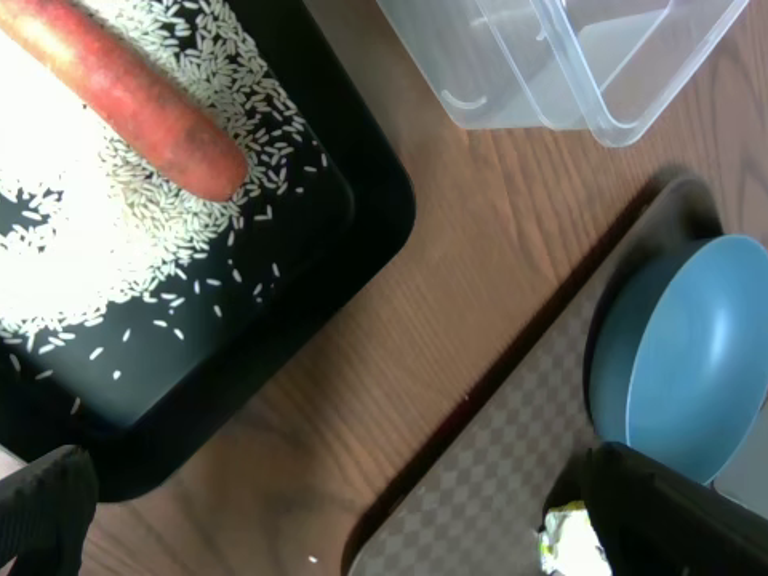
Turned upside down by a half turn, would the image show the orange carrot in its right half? yes
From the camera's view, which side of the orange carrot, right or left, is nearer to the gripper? right
